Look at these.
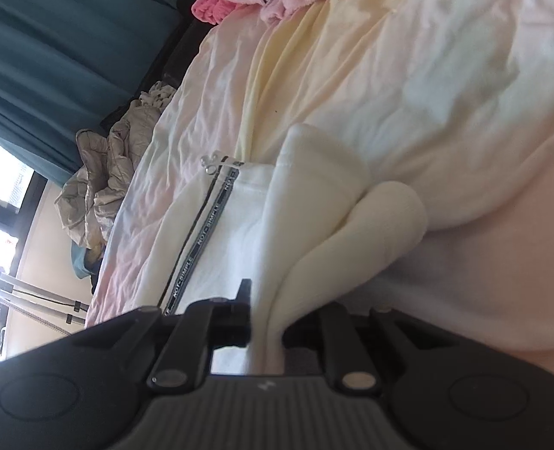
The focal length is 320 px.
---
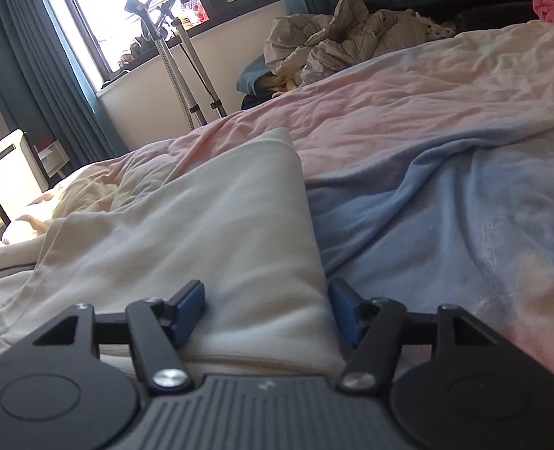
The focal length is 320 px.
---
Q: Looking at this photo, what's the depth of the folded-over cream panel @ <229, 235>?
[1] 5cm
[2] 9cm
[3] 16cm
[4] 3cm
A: 3
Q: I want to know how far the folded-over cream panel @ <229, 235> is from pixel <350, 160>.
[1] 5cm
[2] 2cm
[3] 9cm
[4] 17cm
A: 4
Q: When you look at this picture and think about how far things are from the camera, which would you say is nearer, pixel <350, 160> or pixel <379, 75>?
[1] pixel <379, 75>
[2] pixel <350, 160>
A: 2
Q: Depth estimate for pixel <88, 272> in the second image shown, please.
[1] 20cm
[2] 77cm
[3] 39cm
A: 1
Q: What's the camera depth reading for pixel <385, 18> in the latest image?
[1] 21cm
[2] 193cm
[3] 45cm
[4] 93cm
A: 4
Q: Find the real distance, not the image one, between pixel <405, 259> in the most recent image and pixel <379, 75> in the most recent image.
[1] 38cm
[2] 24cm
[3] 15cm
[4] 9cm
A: 1
